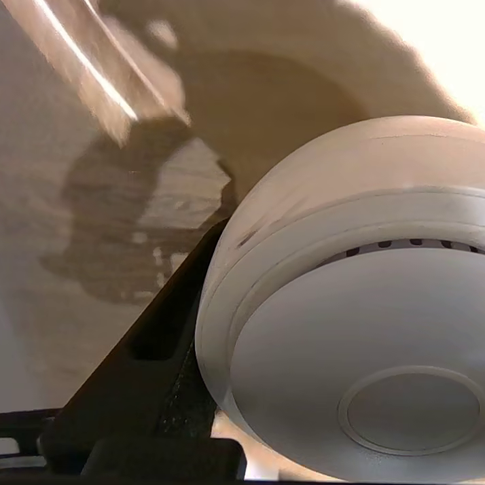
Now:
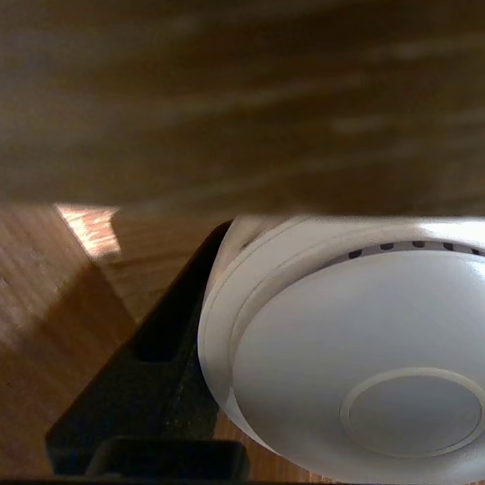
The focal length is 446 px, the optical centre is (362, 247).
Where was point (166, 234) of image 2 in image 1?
hidden
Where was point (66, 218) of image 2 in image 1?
hidden
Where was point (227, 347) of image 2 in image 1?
moved
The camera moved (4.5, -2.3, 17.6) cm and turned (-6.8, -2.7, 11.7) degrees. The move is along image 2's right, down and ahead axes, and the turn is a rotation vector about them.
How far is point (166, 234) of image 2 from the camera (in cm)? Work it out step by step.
Match in image 1: hidden, so can't triangulate
Depth ≈ 13.3 cm
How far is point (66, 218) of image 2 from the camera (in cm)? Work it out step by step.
Match in image 1: hidden, so can't triangulate
Depth ≈ 12.8 cm
